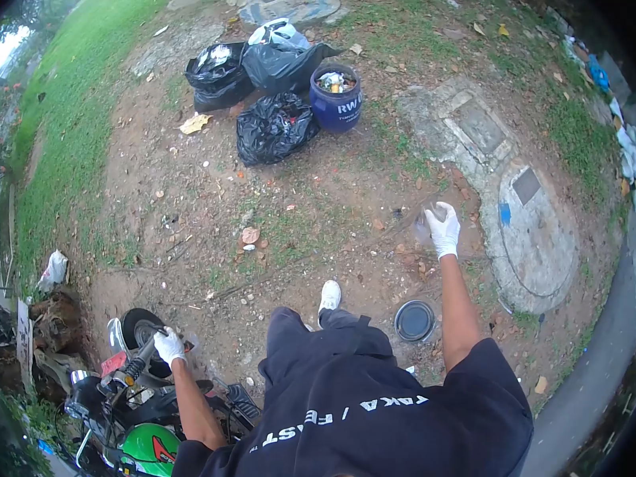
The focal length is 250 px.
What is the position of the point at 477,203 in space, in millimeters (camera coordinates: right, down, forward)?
(1183, -263, 1509)

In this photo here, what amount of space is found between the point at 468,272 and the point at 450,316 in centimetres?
131.3

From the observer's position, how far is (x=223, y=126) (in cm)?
177.9

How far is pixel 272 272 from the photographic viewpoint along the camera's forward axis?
1.53 metres

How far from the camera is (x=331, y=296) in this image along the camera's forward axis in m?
1.43

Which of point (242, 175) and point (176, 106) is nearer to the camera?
point (242, 175)

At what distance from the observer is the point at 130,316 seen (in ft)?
3.82

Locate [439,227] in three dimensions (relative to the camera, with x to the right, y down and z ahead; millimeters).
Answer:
(314, -29, 576)

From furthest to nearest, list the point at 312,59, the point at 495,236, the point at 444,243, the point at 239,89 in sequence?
the point at 239,89, the point at 495,236, the point at 312,59, the point at 444,243

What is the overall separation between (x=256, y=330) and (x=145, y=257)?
1.09m

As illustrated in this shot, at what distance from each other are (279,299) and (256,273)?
0.737ft

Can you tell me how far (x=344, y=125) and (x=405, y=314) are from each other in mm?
1295

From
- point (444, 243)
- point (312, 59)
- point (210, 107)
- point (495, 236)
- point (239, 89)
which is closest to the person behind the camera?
point (444, 243)

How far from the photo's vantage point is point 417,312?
1456mm

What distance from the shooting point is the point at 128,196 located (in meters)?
1.73

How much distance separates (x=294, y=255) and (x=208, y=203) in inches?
29.94

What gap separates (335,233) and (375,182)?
45.0 cm

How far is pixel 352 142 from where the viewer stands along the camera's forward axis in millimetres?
1645

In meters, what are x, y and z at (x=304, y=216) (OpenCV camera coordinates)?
(-0.086, -0.139, 1.572)

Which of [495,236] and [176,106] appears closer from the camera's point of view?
[495,236]

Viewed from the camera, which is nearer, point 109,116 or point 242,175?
point 242,175

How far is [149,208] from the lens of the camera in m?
1.68

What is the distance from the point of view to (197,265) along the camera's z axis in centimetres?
156.2
